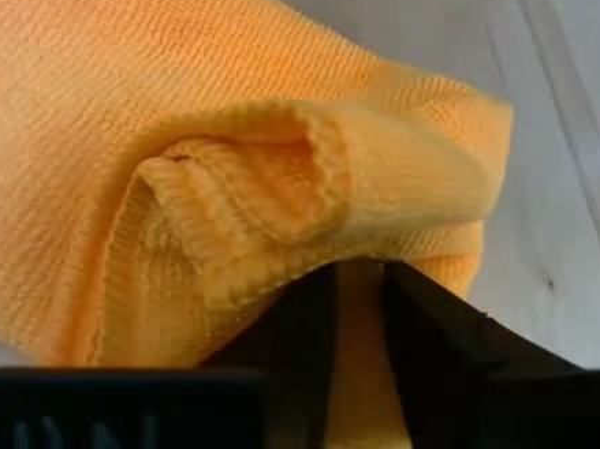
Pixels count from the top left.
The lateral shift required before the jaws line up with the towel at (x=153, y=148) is 1.8 in left.
